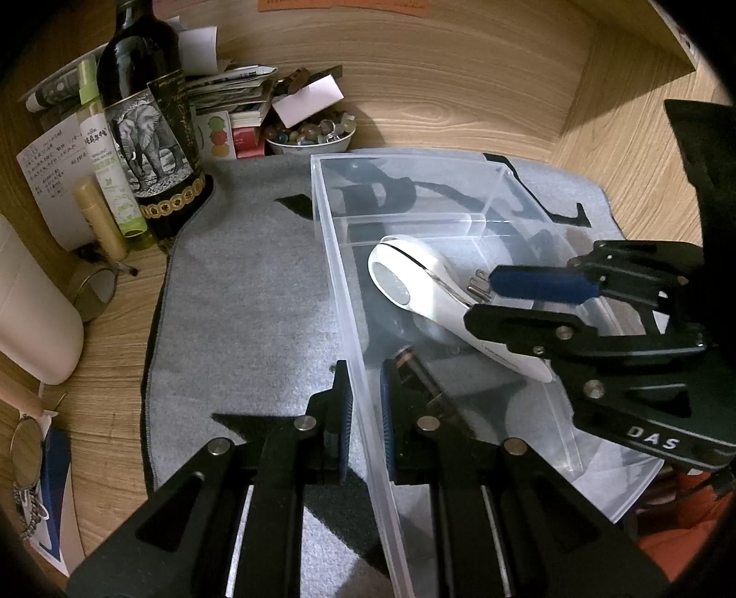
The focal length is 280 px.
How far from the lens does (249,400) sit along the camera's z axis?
15.1 centimetres

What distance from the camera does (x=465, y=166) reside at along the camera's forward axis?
0.637ft

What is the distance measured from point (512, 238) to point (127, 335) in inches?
13.25

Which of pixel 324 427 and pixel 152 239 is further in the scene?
pixel 152 239

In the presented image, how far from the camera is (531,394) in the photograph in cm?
16.8

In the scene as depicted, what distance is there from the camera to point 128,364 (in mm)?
157

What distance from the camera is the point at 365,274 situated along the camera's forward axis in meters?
0.211

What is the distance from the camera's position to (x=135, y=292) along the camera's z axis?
0.637 ft

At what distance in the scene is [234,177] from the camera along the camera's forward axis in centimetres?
23.9

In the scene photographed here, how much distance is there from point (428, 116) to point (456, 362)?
13.97 inches

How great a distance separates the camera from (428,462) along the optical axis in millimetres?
67

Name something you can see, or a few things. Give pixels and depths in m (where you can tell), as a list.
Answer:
- clear box [331, 257]
- dark little bottle [414, 368]: 0.165 m
- wooden tabletop [115, 317]
- small plug [478, 285]: 0.183 m
- gray mat [248, 294]: 0.193 m
- white gadget [427, 285]: 0.165 m

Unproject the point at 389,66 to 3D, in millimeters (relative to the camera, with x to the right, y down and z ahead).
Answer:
(28, -302, 277)

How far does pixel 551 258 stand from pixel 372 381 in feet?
0.502

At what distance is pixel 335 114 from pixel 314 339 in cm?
27.2

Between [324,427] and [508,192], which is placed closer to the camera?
[324,427]

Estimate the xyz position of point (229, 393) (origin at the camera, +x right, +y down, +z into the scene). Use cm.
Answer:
(-8.5, 5.8, 15.2)
